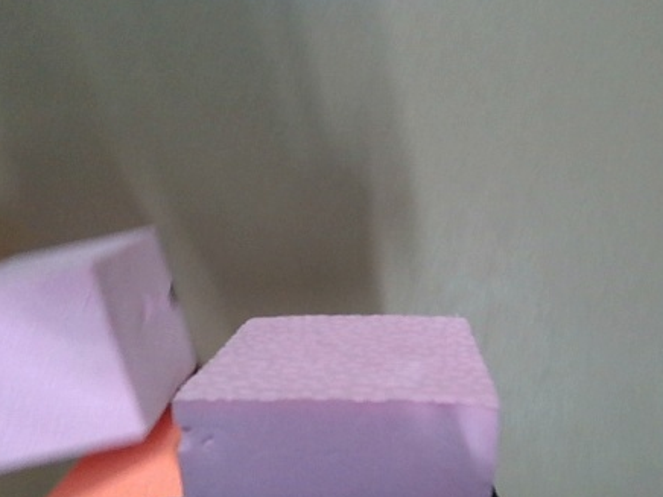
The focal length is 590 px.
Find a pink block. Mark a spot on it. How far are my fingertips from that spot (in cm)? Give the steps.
Where the fingertips would meet: at (352, 492), depth ~ 16.4 cm
Pink block: at (339, 449), depth ~ 10.8 cm
Forward = object depth - fingertip depth = 10.8 - 16.4 = -5.6 cm
Right of the fingertips ~ 0.1 cm
Down from the fingertips ~ -2.9 cm
Distance = sqrt(forward**2 + right**2 + down**2) = sqrt((-5.6)**2 + 0.1**2 + (-2.9)**2) = 6.3 cm
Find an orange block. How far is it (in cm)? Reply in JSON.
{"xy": [113, 482], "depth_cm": 19.1}
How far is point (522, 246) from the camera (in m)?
0.24
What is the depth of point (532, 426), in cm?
26.2
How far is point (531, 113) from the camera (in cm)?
23.1
